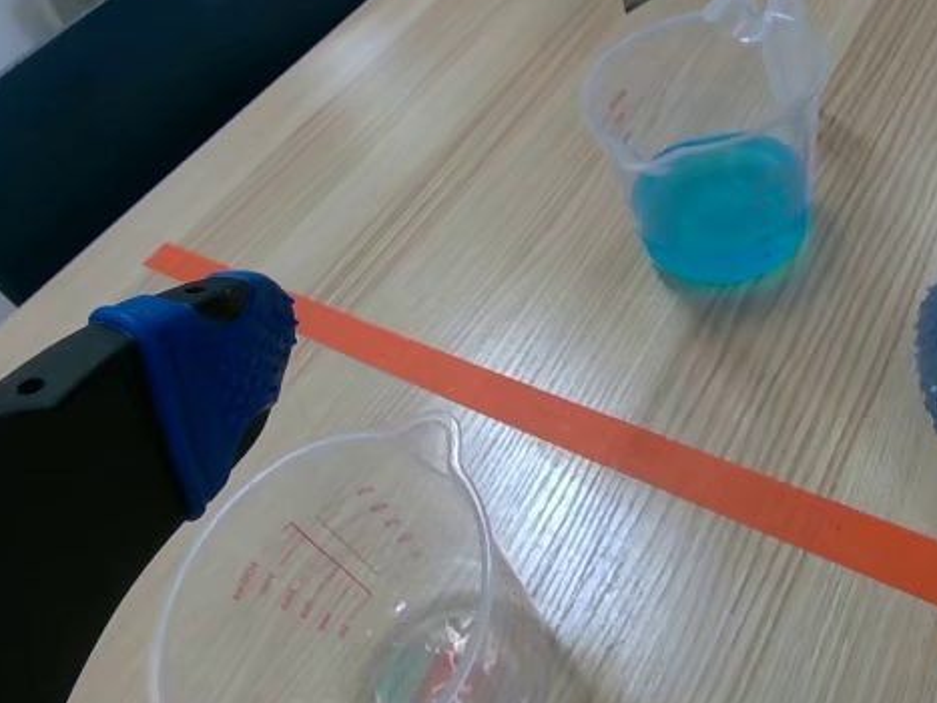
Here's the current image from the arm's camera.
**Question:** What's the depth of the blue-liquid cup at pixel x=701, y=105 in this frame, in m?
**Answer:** 0.359m

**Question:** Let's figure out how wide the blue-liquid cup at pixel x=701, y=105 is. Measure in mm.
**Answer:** 75mm

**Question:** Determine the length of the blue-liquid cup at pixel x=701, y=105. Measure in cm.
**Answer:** 11.2cm

